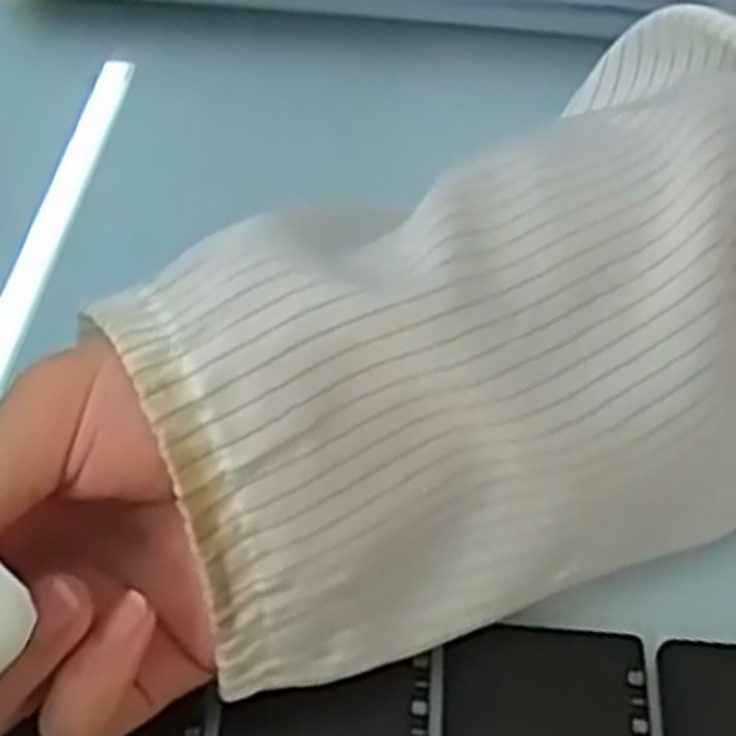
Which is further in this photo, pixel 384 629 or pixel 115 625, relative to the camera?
pixel 384 629

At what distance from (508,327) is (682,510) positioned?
7.2 centimetres

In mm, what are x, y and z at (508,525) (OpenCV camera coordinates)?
(32, 35, 271)

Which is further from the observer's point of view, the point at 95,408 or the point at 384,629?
the point at 384,629

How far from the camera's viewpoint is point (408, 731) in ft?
0.95

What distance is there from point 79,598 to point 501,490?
93mm

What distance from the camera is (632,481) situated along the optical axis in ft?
0.91

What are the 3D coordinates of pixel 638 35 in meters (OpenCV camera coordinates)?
(0.087, -0.107, 0.372)

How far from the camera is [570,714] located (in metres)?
0.29

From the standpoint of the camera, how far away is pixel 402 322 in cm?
24.7

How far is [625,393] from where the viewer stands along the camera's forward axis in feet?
0.88

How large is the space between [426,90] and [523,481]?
0.22 meters

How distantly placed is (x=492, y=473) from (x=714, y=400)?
0.06 metres

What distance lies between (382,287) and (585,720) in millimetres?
121

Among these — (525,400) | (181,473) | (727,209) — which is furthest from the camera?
(727,209)

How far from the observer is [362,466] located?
0.25 meters

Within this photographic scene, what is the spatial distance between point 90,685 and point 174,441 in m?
0.05

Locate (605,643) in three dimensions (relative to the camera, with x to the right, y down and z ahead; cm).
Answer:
(5.9, 6.8, 30.3)

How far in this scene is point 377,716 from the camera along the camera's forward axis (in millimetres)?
293

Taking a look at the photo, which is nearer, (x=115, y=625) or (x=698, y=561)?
(x=115, y=625)

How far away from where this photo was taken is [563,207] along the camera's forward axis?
0.28 meters

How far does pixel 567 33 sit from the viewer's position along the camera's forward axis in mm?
413

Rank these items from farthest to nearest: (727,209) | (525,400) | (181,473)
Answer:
(727,209) → (525,400) → (181,473)
